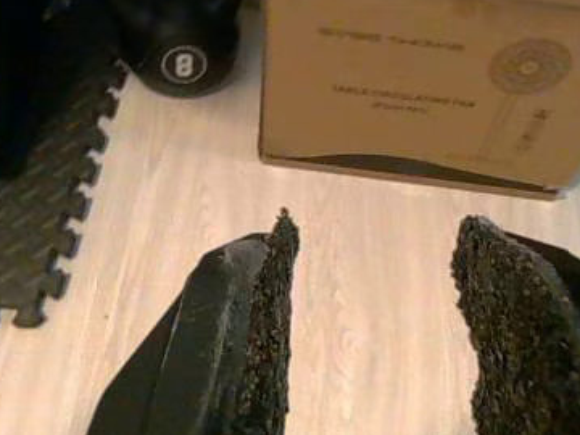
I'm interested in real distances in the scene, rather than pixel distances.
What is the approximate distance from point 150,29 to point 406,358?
52.3 cm

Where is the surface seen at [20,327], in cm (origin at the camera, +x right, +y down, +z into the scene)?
(-30.7, 12.5, 75.4)

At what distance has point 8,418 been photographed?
70.5 cm

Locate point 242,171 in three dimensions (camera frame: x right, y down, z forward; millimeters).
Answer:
(-64, -62, 876)

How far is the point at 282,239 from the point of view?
0.097 m

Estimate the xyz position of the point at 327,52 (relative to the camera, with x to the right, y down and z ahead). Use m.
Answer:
(0.040, -0.175, 0.684)

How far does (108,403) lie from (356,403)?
2.239 feet

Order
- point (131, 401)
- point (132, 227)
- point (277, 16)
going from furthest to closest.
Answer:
point (132, 227) > point (277, 16) > point (131, 401)

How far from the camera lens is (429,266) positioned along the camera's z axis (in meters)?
0.817

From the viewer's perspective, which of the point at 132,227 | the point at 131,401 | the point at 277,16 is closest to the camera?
the point at 131,401

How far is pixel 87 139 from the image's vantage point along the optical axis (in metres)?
0.870

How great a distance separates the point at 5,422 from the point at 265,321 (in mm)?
720

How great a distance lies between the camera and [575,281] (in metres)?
0.076

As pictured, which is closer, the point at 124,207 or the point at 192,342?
the point at 192,342

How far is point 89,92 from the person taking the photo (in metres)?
0.906

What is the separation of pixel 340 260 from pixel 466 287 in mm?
711

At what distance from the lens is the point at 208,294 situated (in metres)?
0.078

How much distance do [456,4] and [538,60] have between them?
0.116m

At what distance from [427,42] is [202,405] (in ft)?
2.099

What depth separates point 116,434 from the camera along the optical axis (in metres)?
0.066

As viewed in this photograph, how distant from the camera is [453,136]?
0.776 metres

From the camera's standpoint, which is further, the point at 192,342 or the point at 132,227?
the point at 132,227

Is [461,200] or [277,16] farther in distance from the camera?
[461,200]
